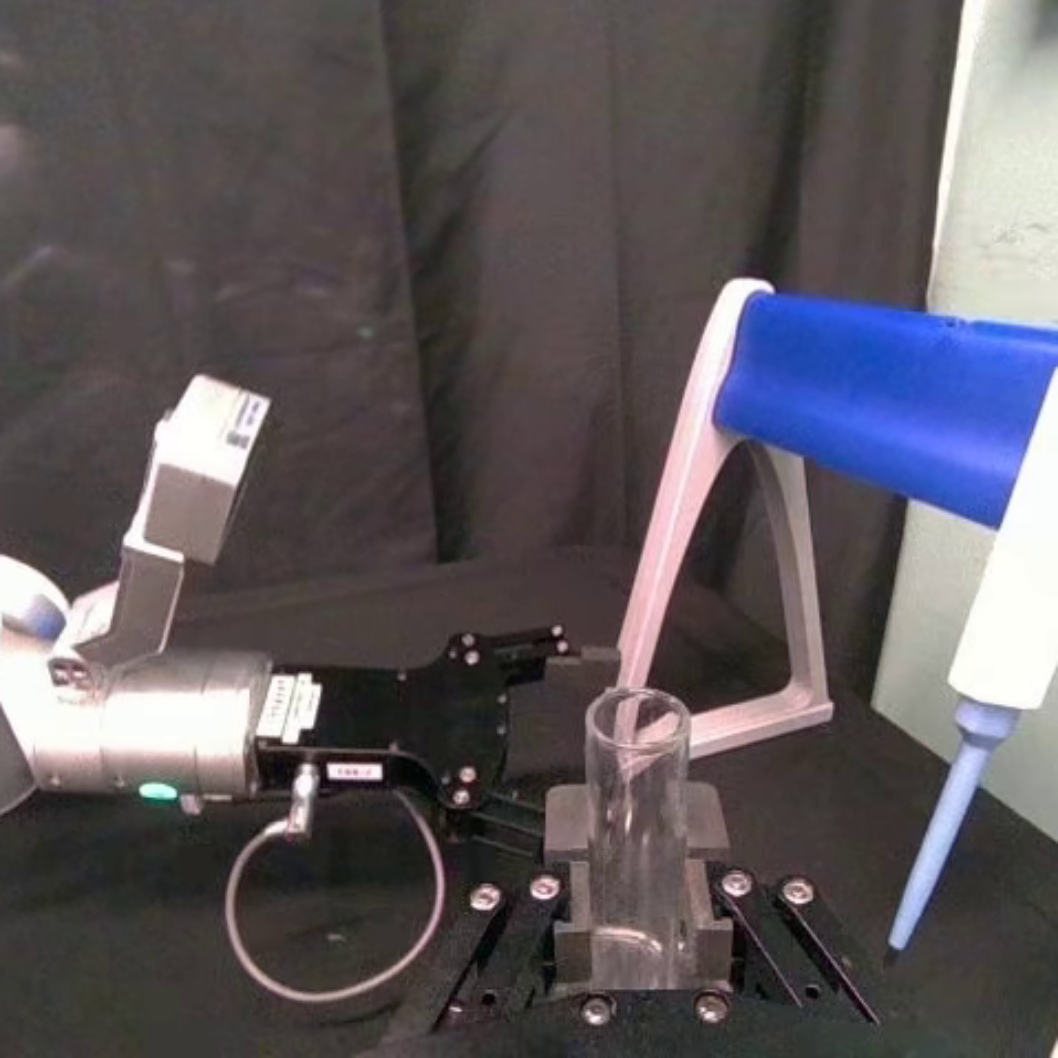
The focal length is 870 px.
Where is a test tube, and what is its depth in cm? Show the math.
Position in the image: (652, 869)
Opposite edges: (588, 839), (685, 839)
Apparent size = 685 - 588 = 97 px
Actual size ≈ 1.5 cm
Depth = focal length * actual size / apparent size = 870 * 1.5 / 97 = 13.5 cm
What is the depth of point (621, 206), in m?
0.761
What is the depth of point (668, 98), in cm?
73.5
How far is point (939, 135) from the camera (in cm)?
78.1
